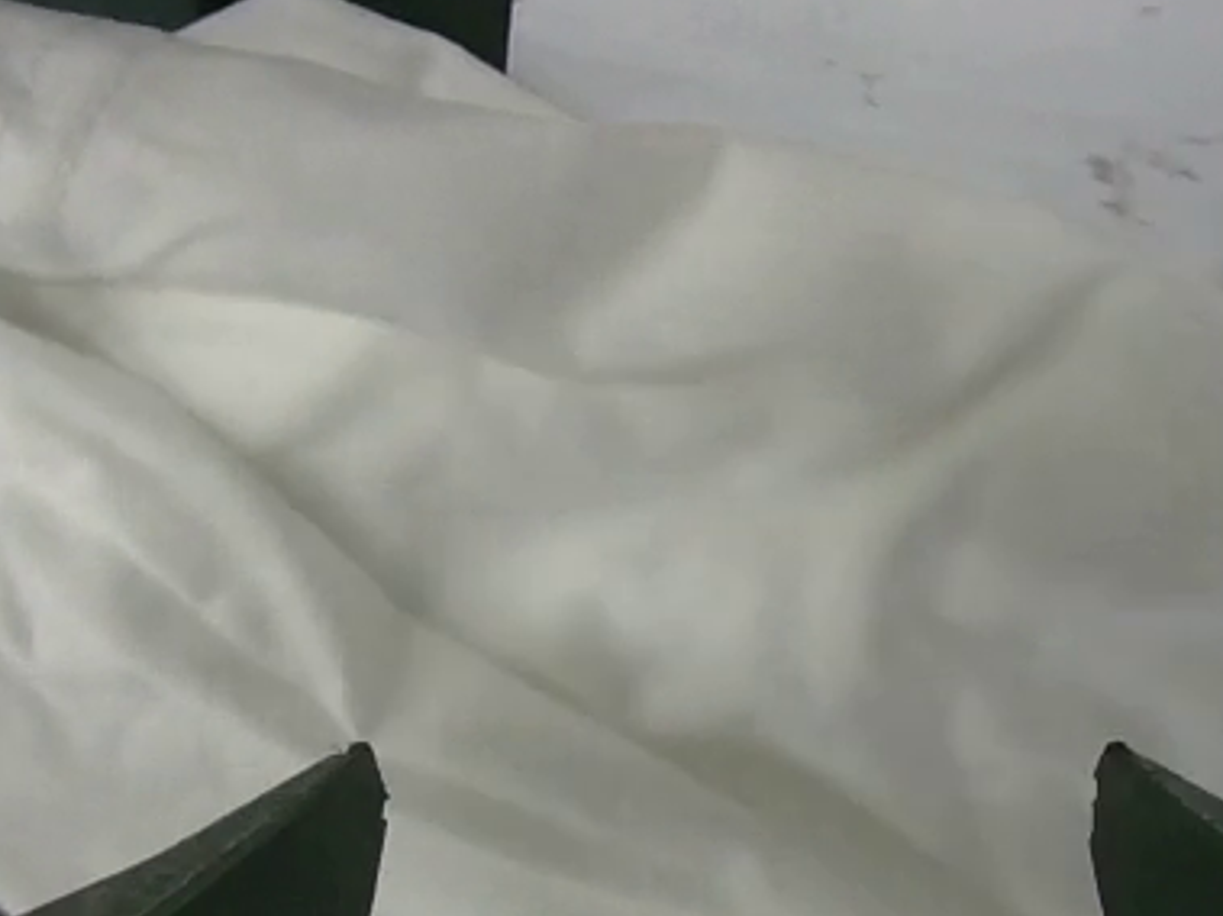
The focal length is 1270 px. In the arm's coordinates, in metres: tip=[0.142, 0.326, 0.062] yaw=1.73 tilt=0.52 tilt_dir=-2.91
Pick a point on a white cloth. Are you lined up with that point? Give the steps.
White cloth: pixel (737, 514)
Going straight down, the gripper lands at: (746, 660)
Offset right in the picture ~ 0.000 m
Offset up in the picture ~ 0.022 m
Picture right, in the arm's axes = (cos(yaw), sin(yaw)) = (cos(1.73), sin(1.73)) = (-0.159, 0.987)
Picture up, in the arm's axes = (-sin(yaw), cos(yaw)) = (-0.987, -0.159)
Move = offset right * picture right + offset up * picture up = 0.000 * (-0.159, 0.987) + 0.022 * (-0.987, -0.159) = (-0.022, -0.003) m
Goal = tip + move = (0.142, 0.326) + (-0.022, -0.003) = (0.120, 0.323) m
Distance to move = sqrt((-0.022)**2 + (-0.003)**2) = 0.022 m
Lined up (within 0.02 m)? 0.022 >= 0.02, so no
